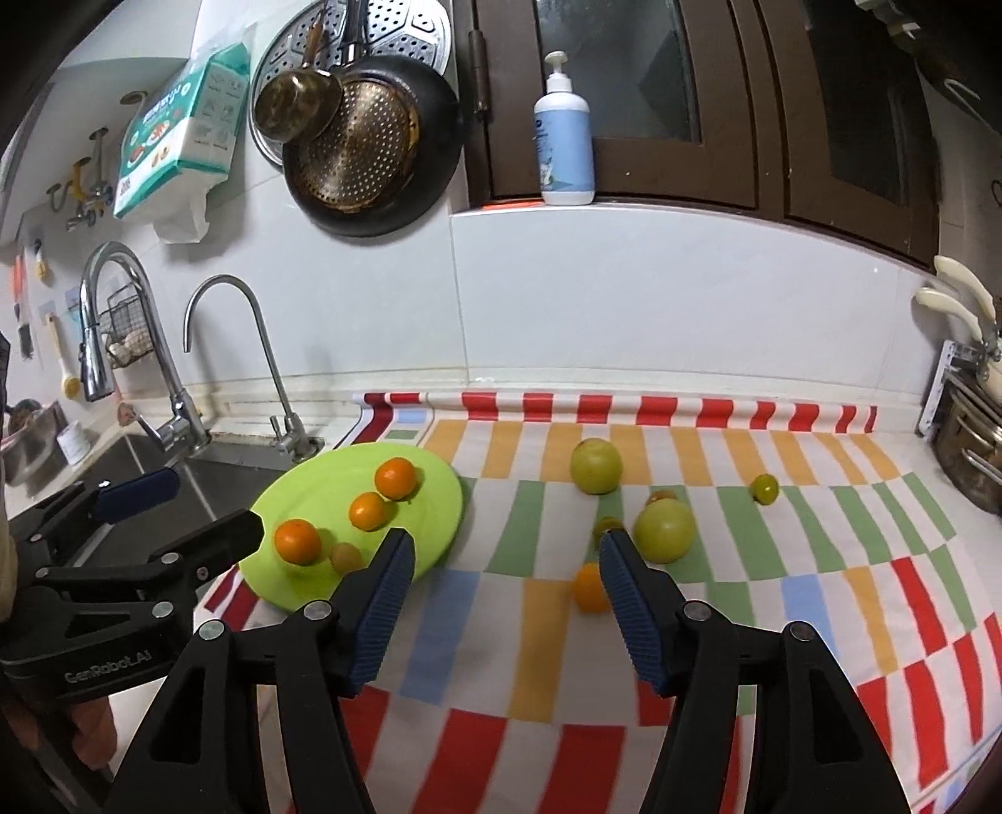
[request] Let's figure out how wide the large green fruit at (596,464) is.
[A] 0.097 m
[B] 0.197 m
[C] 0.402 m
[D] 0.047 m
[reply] D
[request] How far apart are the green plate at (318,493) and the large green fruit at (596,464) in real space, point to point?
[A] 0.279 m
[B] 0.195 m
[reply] A
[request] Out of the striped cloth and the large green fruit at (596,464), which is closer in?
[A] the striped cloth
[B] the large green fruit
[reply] A
